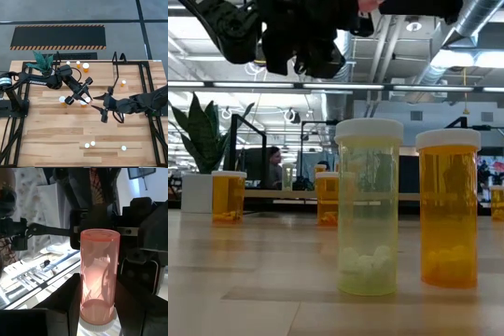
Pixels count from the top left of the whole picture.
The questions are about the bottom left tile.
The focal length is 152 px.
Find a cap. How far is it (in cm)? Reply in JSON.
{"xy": [87, 303], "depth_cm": 9.4}
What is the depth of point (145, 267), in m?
0.18
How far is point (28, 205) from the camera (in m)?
2.03
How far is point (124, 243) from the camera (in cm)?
17.9
